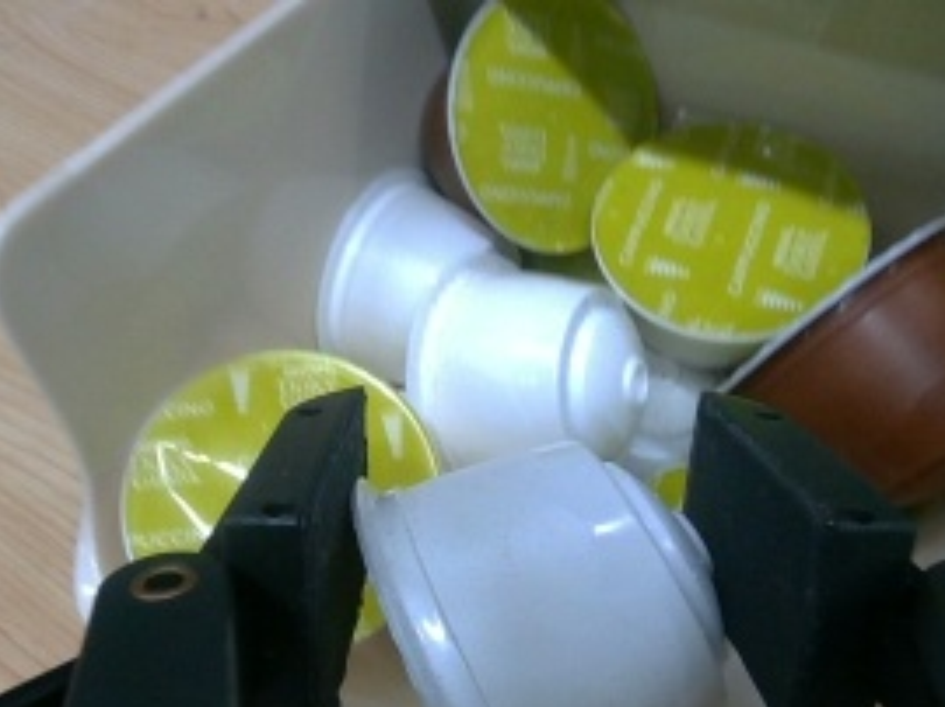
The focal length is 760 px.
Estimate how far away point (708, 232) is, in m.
0.15
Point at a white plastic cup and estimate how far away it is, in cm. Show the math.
Position in the image: (530, 376)
Edges: (410, 371), (640, 360)
Span in the image = √((640 - 410)² + (371 - 360)²) = 230 px
Physical span ≈ 4.2 cm
Depth = focal length × physical span / span in the image = 760 × 4.2 / 230 = 13.9 cm
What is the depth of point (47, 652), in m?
0.18
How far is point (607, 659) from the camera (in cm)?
7.8
